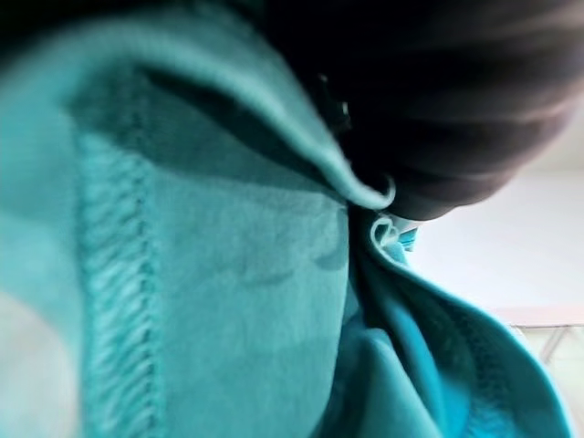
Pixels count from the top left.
Input: Can you tell if the spot at pixel (466, 167) is closer to the camera than the spot at pixel (38, 141)?
Output: No
Input: Please determine how far apart the spot at pixel (223, 167) and the spot at pixel (466, 167) are. Tell me briefly.
Output: My estimate is 61 millimetres.
Input: Which has the lower depth value, the spot at pixel (223, 167) or the spot at pixel (55, 358)? Tell me briefly.
Output: The spot at pixel (55, 358) sits closer.
Input: the spot at pixel (228, 282) further than 50 millimetres from cam
Output: Yes
